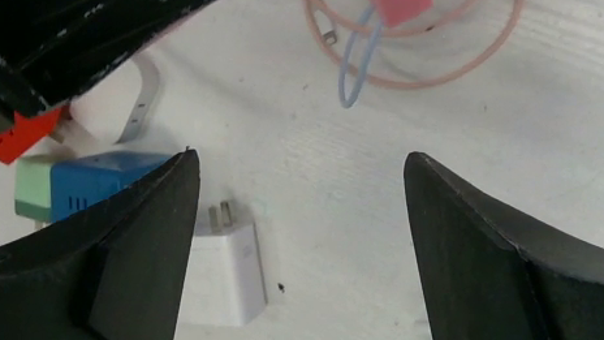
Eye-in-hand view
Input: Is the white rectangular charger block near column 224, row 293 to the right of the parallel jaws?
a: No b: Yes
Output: a
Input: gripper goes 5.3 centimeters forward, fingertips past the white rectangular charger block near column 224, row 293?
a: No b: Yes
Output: b
